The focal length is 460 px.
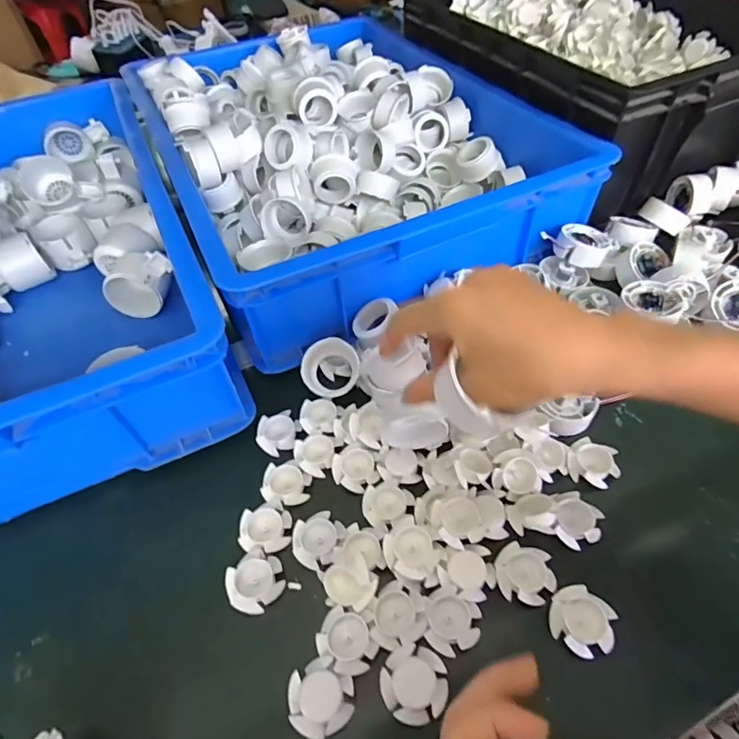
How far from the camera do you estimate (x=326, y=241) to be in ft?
1.709

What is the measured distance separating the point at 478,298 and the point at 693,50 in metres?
0.662

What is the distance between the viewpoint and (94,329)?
520 mm

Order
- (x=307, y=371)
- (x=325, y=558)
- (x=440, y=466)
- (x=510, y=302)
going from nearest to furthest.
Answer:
(x=510, y=302) < (x=325, y=558) < (x=440, y=466) < (x=307, y=371)

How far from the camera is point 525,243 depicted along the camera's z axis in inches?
19.60

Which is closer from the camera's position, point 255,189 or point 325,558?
point 325,558

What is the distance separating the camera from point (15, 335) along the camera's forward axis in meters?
0.518

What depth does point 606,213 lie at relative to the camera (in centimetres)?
56.9

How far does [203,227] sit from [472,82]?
415mm

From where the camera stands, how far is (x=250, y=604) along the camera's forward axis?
1.064ft

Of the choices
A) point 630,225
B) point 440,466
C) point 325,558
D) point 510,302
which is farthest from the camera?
point 630,225

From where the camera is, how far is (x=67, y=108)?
0.659 metres

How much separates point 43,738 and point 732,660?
0.516 m

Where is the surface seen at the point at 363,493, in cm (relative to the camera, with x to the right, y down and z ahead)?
(-0.4, 10.2, 37.2)

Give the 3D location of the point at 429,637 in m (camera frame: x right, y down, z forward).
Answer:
(0.040, 0.178, 0.297)

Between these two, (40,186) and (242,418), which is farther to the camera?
(40,186)

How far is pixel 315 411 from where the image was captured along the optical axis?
1.401 ft

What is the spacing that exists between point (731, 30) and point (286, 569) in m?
0.820

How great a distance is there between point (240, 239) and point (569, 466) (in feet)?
1.366

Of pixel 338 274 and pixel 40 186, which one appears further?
pixel 40 186

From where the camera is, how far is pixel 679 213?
52.7 cm

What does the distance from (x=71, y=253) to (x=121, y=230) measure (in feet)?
0.254

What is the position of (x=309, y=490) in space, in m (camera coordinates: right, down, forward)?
(-0.049, 0.101, 0.380)
